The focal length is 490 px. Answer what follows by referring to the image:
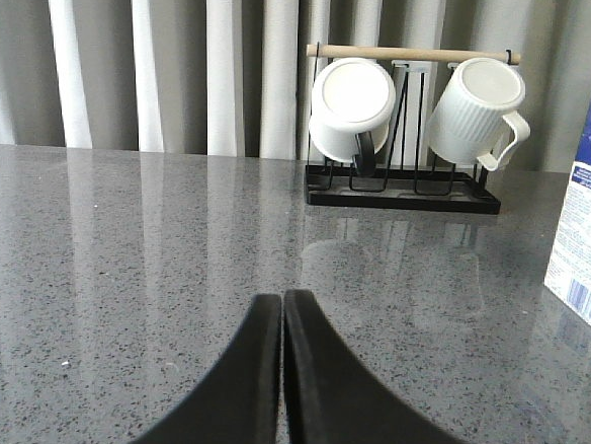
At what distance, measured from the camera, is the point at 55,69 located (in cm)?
76.5

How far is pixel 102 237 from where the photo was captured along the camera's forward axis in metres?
0.47

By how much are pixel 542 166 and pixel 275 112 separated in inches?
16.84

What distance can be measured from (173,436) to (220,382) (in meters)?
0.01

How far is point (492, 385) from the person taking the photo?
0.979ft

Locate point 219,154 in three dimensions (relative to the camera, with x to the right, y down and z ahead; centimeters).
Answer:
(-12.0, -10.6, 77.5)

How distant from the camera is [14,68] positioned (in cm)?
75.6

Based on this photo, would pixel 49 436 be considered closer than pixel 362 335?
Yes

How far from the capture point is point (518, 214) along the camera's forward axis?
579 mm

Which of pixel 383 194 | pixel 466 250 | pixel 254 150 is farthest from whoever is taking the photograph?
pixel 254 150

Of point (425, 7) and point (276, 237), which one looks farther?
point (425, 7)

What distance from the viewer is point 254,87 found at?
75.6 cm

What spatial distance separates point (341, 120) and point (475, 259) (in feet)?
0.61

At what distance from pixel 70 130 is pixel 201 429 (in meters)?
0.80

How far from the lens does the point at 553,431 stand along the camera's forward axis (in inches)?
10.53

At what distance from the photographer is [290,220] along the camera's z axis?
52.7 cm

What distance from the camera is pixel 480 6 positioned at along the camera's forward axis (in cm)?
68.5

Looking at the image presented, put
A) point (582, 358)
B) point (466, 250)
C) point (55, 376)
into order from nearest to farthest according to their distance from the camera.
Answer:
point (55, 376)
point (582, 358)
point (466, 250)

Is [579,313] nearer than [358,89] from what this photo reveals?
Yes

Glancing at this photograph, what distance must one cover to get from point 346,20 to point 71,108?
1.423 ft

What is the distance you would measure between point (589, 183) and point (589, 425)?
176mm

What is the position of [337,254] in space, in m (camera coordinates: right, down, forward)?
(0.038, 0.030, 0.453)

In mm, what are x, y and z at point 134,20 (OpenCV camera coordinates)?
(-233, -290, 709)
